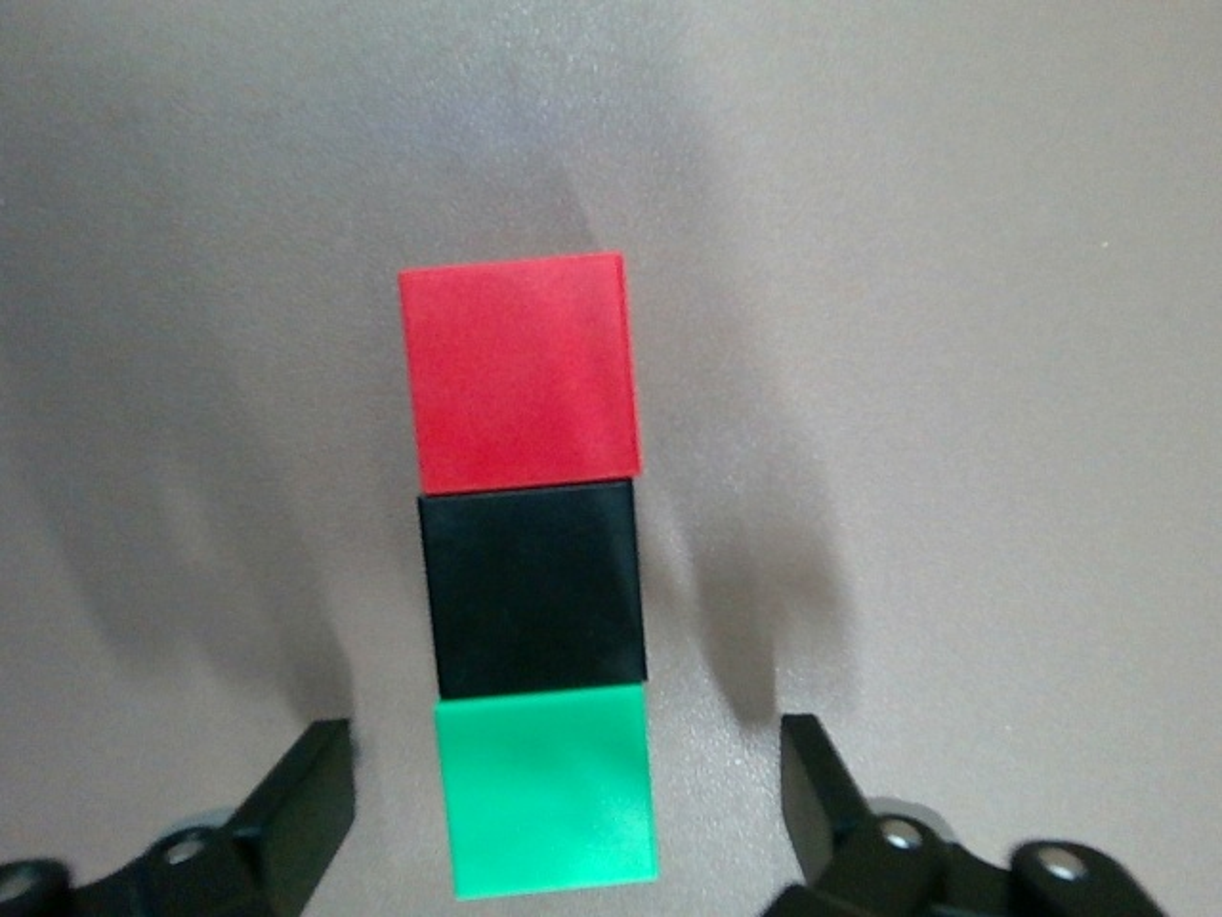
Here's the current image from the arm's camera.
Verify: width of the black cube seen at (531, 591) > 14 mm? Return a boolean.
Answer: True
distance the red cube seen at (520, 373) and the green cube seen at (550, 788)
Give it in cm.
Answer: 6.7 cm.
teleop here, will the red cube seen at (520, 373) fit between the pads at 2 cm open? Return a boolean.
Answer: False
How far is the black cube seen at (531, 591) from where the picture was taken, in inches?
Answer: 4.5 in.
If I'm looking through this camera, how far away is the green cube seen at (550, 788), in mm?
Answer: 120 mm.
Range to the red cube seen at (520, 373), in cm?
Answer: 11.0 cm.
